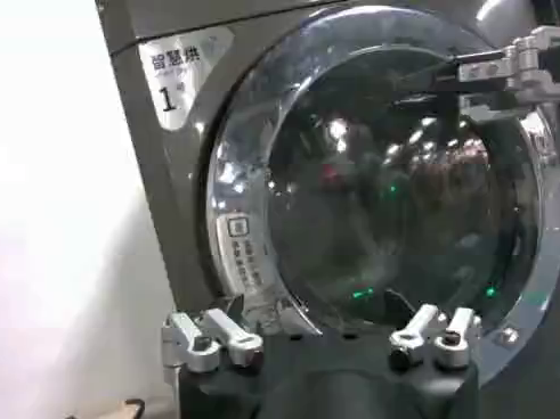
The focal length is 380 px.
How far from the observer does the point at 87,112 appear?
3.990 feet

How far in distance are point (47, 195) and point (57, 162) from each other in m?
0.108

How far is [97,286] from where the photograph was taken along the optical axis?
1.212m

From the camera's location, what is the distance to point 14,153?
1.190 metres

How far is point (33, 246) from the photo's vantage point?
119.2 centimetres

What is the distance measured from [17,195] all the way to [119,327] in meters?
0.514

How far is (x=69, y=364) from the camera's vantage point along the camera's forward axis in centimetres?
119.5

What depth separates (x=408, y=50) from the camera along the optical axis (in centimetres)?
50.3

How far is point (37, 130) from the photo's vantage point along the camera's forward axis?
1.199 metres

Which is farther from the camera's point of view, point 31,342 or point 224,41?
point 31,342

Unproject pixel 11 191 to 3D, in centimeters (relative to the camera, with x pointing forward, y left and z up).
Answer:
(118.8, 82.1, 5.5)

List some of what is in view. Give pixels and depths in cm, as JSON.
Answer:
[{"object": "white wall", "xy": [14, 204], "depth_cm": 118.8}]

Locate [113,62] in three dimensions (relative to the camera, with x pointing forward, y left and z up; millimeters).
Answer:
(521, 226, 201)

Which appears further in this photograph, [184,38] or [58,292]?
[58,292]

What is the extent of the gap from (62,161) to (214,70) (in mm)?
920

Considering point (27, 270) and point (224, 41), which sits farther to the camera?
point (27, 270)

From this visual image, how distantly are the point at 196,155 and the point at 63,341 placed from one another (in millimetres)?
1018

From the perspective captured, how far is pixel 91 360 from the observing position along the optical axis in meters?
1.204
